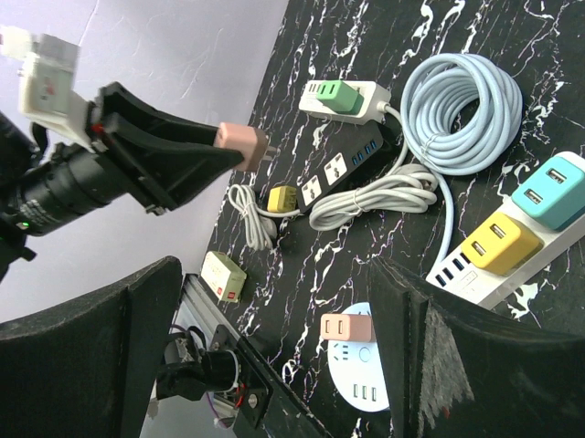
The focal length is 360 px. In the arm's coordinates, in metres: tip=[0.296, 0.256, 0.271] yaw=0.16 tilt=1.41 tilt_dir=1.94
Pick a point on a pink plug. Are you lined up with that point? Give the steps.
Pink plug: at (239, 140)
Going straight down, the gripper lands at: (521, 320)
Offset right in the picture ≈ -0.130 m
Offset up in the picture ≈ 0.164 m
Picture right, in the arm's axes = (cos(yaw), sin(yaw)) = (cos(0.16), sin(0.16)) = (0.987, 0.159)
Picture up, in the arm's axes = (-sin(yaw), cos(yaw)) = (-0.159, 0.987)
Move = offset right × picture right + offset up × picture up = -0.130 × (0.987, 0.159) + 0.164 × (-0.159, 0.987) = (-0.154, 0.141) m
Goal = tip + move = (0.296, 0.256) + (-0.154, 0.141) = (0.142, 0.397) m
Length of the move = √((-0.154)² + 0.141²) = 0.209 m
Lined up (within 0.02 m)? 0.209 ≥ 0.02, so no
